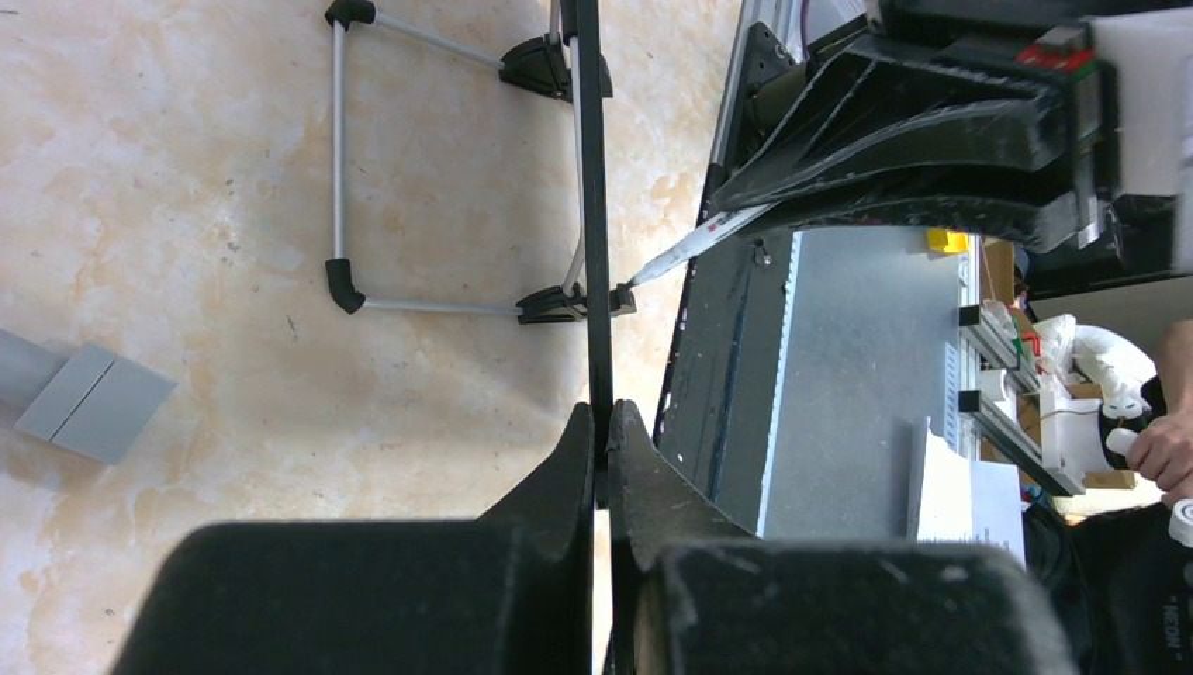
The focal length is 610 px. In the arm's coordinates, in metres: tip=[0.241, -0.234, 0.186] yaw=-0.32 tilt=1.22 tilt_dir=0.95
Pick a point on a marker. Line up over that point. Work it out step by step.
Marker: at (713, 231)
Going straight down, the gripper lands at: (368, 447)
Gap right in the picture ≈ 0.095 m
Gap up in the picture ≈ 0.089 m
Picture right, in the arm's axes = (cos(yaw), sin(yaw)) = (cos(-0.32), sin(-0.32)) = (0.949, -0.315)
Picture up, in the arm's axes = (-sin(yaw), cos(yaw)) = (0.315, 0.949)
Move = gap right × picture right + gap up × picture up = 0.095 × (0.949, -0.315) + 0.089 × (0.315, 0.949) = (0.118, 0.055) m
New position = tip + move = (0.241, -0.234) + (0.118, 0.055) = (0.359, -0.179) m
Distance to move = √(0.118² + 0.055²) = 0.130 m
Lined up before moving (within 0.02 m)? 0.130 ≥ 0.02, so no
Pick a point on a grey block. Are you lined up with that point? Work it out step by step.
Grey block: at (47, 414)
Going straight down, the gripper lands at: (368, 447)
Gap right in the picture ≈ -0.112 m
Gap up in the picture ≈ 0.004 m
Picture right, in the arm's axes = (cos(yaw), sin(yaw)) = (cos(-0.32), sin(-0.32)) = (0.949, -0.315)
Picture up, in the arm's axes = (-sin(yaw), cos(yaw)) = (0.315, 0.949)
Move = gap right × picture right + gap up × picture up = -0.112 × (0.949, -0.315) + 0.004 × (0.315, 0.949) = (-0.105, 0.039) m
New position = tip + move = (0.241, -0.234) + (-0.105, 0.039) = (0.136, -0.195) m
Distance to move = √((-0.105)² + 0.039²) = 0.112 m
Lined up (within 0.02 m)? 0.112 ≥ 0.02, so no
